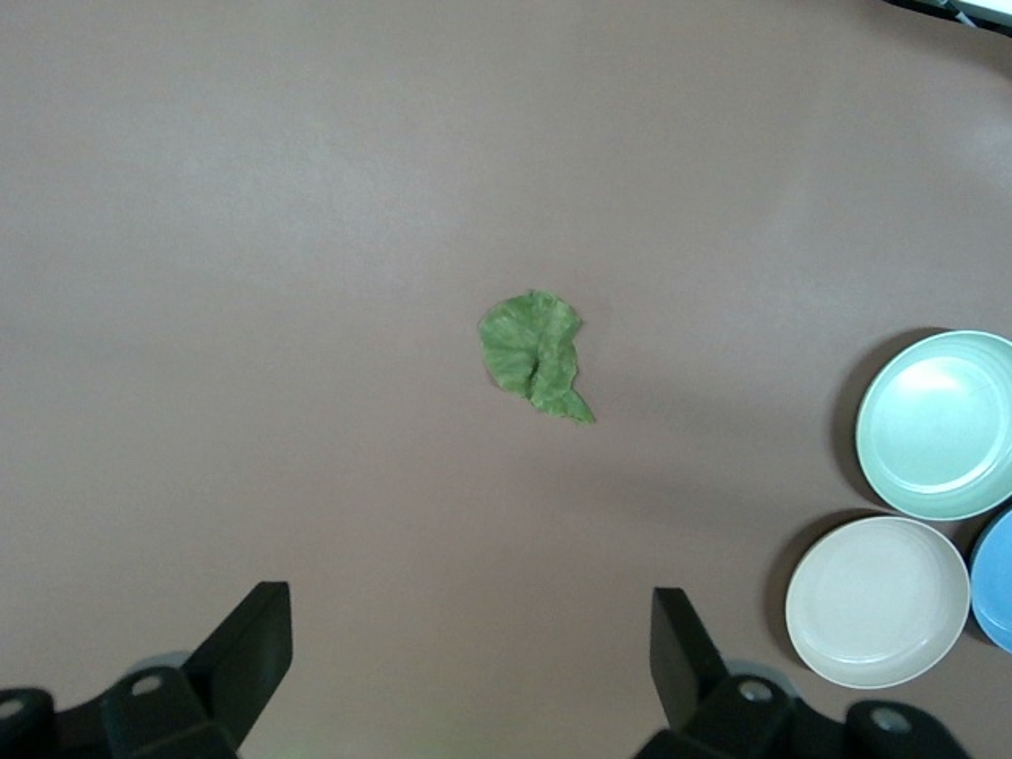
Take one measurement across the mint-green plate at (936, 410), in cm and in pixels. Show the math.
True size ≈ 19.3 cm
Edge pixels: (933, 336), (933, 519)
Size in pixels = 519 − 336 = 183 px
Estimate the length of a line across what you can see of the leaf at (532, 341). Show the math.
True size ≈ 11.7 cm
Edge pixels: (526, 295), (541, 410)
Size in pixels = √((541 − 526)² + (410 − 295)²) = 116 px
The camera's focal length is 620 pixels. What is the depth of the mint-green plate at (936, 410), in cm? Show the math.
Distance from the camera = focal length × true size / size in pixels = 620 × 19.3 / 183 = 65.4 cm
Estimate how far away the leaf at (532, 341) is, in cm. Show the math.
Distance from the camera = focal length × true size / size in pixels = 620 × 11.7 / 116 = 62.5 cm
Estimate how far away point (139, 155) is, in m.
0.585
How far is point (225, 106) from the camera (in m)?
0.581
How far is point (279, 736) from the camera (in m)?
0.685
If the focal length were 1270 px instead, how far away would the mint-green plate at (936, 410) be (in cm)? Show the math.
Distance from the camera = focal length × true size / size in pixels = 1270 × 19.3 / 183 = 133.9 cm
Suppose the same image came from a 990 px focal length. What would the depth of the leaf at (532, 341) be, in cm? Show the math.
Distance from the camera = focal length × true size / size in pixels = 990 × 11.7 / 116 = 99.9 cm
